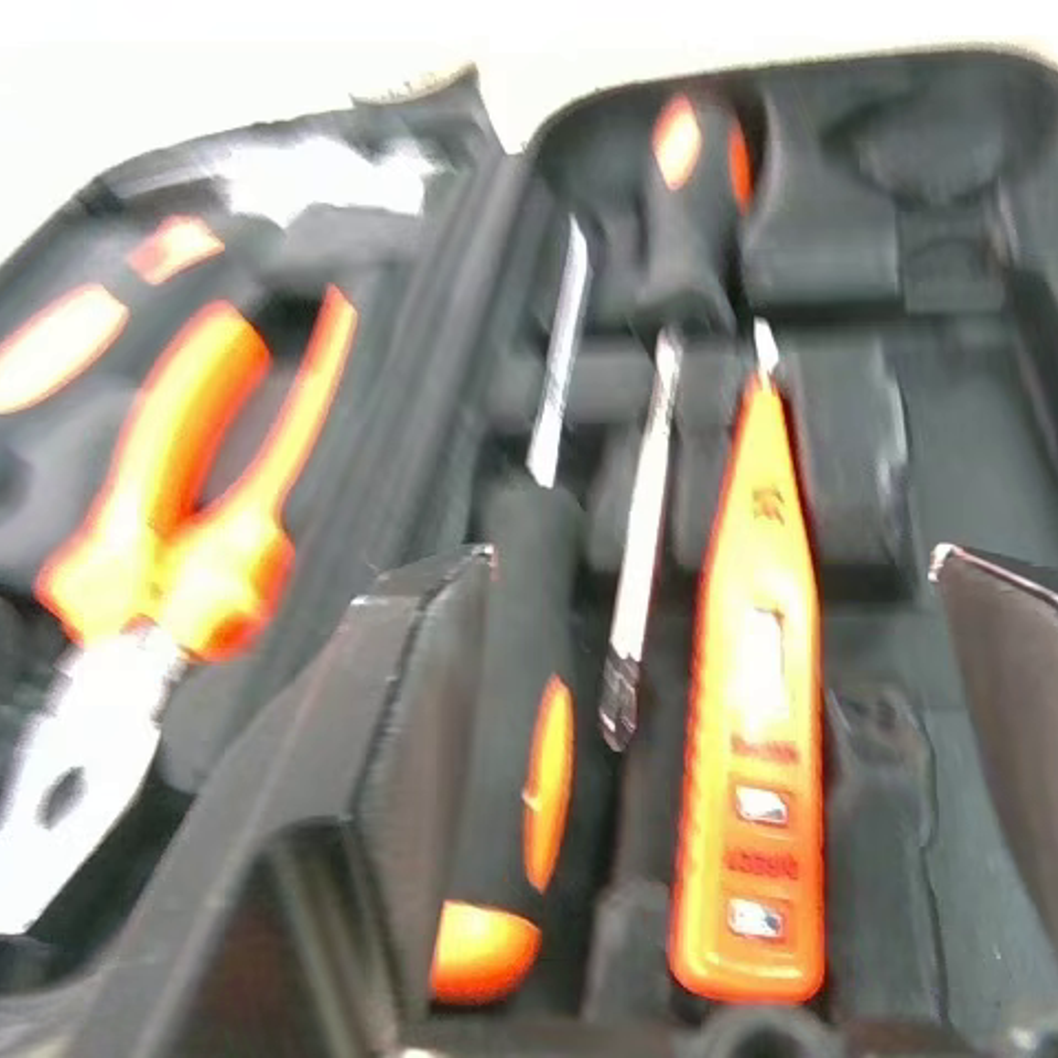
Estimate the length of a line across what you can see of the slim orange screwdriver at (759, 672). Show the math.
True span: about 1.8 cm
Endpoints: (693, 672), (821, 672)
Span in pixels = 821 - 693 = 128 px
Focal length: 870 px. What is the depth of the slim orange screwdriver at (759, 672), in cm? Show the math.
Depth = focal length * true span / span in pixels = 870 * 1.8 / 128 = 12.2 cm
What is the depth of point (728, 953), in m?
0.10
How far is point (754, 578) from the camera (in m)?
0.13
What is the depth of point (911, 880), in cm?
10.2
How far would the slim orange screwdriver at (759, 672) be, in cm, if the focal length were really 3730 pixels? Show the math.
Depth = focal length * true span / span in pixels = 3730 * 1.8 / 128 = 52.5 cm
